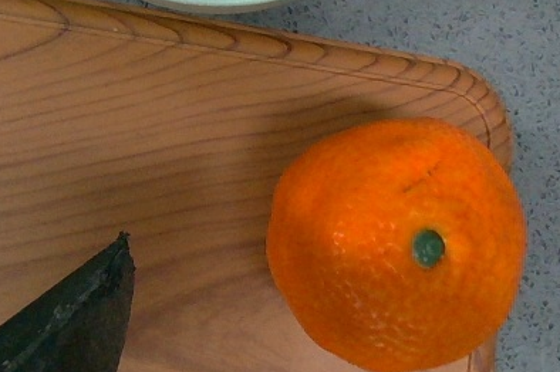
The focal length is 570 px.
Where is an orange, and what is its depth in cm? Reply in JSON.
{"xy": [397, 243], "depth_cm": 13.5}
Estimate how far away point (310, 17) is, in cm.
22.0
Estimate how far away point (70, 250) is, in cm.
18.5
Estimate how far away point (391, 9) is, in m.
0.23
